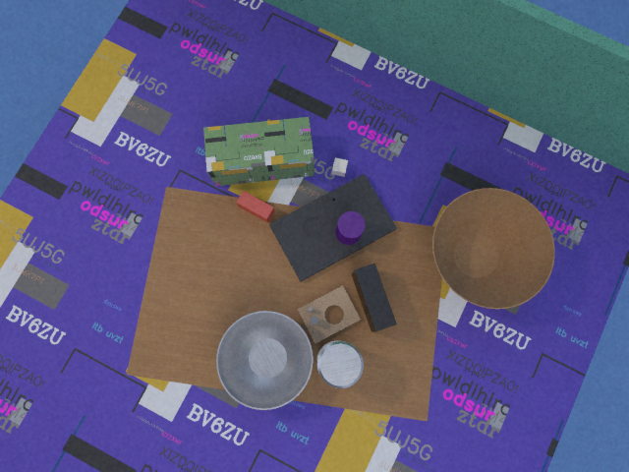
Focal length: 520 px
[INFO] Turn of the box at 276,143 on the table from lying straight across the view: 6 deg
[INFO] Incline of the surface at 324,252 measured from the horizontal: 0 deg
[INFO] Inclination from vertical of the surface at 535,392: 90 deg
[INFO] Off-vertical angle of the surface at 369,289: 89 deg
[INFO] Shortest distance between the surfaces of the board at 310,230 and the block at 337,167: 16 millimeters
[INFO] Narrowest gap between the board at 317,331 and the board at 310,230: 42 millimeters
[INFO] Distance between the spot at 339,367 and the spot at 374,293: 142 millimeters
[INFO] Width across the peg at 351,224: 47 millimeters
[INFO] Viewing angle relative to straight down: 11 deg
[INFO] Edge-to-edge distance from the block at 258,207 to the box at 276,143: 24 millimeters
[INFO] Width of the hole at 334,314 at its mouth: 35 millimeters
